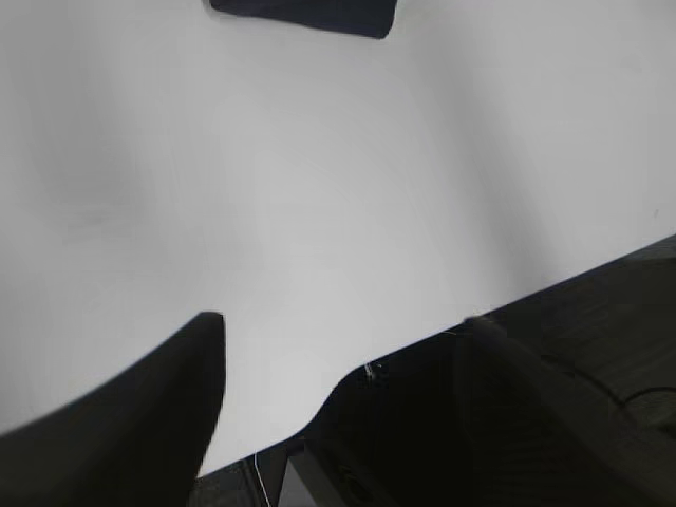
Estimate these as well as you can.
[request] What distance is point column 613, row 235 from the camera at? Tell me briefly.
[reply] 41.6 cm from the camera.
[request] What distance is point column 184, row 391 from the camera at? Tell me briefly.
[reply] 9.3 cm from the camera.
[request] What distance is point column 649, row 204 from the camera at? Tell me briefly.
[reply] 42.6 cm from the camera.
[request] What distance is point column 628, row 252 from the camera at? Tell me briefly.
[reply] 41.4 cm from the camera.
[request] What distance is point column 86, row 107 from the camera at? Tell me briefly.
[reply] 32.8 cm from the camera.
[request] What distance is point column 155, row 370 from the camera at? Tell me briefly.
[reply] 8.9 cm from the camera.
